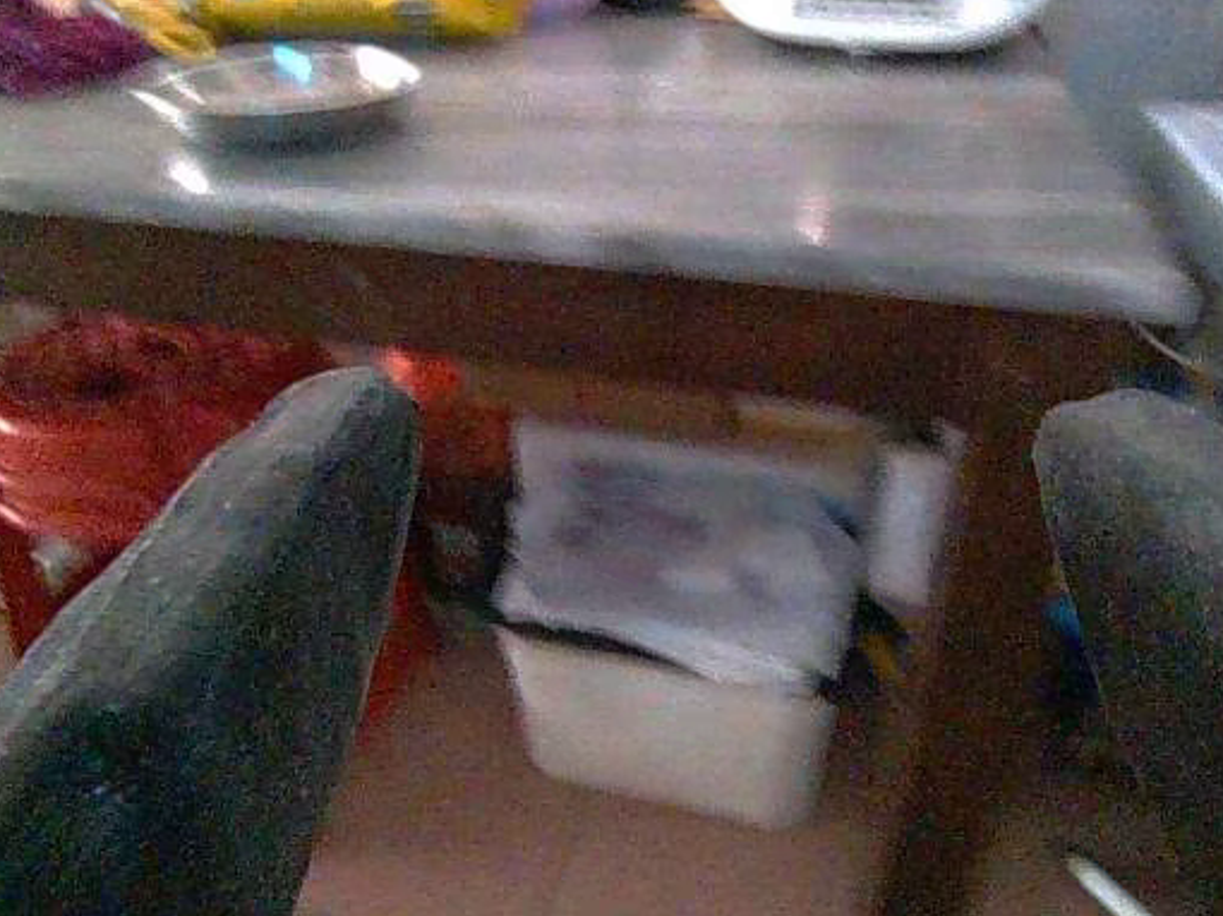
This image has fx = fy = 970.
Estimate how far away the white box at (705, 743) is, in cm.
95.1
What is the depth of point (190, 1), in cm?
79.4
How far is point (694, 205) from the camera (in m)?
0.46
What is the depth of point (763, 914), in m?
0.90
